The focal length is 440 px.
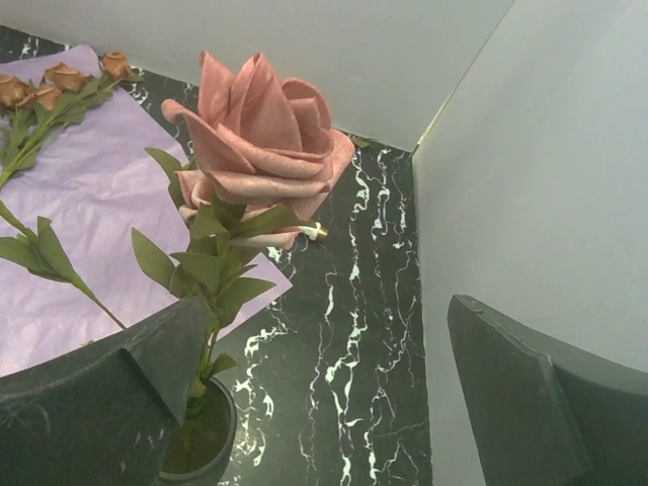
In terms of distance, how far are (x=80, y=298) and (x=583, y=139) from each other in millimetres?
567

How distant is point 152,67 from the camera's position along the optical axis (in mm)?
744

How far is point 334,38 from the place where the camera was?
0.687 m

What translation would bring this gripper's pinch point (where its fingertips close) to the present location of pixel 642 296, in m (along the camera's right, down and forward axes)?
(0.237, 0.019, 0.171)

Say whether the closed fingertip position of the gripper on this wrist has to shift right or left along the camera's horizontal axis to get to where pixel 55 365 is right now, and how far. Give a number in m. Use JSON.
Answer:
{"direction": "left", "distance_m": 0.055}

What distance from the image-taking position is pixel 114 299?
52.5cm

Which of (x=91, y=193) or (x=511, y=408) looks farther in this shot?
(x=91, y=193)

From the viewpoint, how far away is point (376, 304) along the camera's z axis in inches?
25.34

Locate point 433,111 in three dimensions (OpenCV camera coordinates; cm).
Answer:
(19.7, -23.5, 78.4)

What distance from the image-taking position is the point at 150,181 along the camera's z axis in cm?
62.4

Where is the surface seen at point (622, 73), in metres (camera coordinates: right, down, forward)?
(0.268, -0.152, 0.387)

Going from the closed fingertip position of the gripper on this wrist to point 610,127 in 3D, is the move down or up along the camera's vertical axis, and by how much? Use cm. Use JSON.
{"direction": "up", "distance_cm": 12.4}

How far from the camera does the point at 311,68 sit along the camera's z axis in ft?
2.397

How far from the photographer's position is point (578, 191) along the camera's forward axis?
0.404m

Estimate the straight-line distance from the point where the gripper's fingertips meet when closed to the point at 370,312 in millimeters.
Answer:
495

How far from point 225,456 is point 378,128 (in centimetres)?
66.1

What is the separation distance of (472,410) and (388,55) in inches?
26.80

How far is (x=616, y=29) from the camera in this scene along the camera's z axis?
1.340 feet

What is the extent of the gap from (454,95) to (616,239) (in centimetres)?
45.6

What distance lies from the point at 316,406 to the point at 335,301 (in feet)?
0.490

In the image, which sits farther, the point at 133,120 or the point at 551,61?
the point at 133,120

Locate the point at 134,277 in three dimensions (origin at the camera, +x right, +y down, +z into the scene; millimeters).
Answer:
(-236, 44, 547)

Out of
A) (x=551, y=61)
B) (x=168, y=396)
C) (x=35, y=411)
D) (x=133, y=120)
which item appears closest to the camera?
(x=35, y=411)

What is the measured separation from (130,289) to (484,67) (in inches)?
23.05

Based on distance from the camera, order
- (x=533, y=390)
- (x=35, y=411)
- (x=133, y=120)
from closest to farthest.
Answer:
(x=35, y=411) < (x=533, y=390) < (x=133, y=120)

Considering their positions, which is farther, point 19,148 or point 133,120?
point 133,120

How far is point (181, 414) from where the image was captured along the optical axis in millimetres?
125
